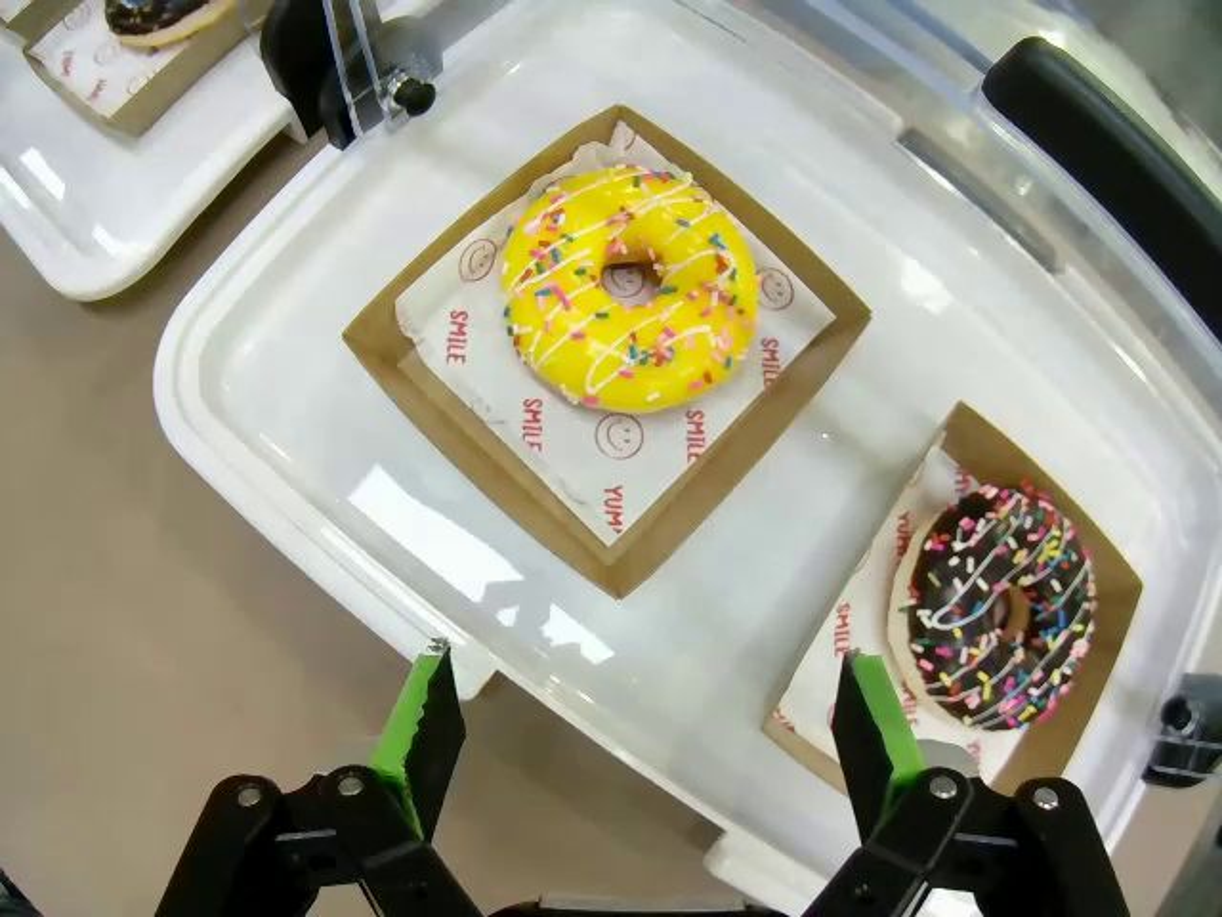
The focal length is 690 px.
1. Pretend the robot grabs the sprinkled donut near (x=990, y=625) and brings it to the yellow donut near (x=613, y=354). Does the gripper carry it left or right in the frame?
left
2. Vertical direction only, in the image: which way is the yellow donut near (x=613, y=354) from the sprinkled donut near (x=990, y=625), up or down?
up
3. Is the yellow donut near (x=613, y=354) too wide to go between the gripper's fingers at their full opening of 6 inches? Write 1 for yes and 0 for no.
0
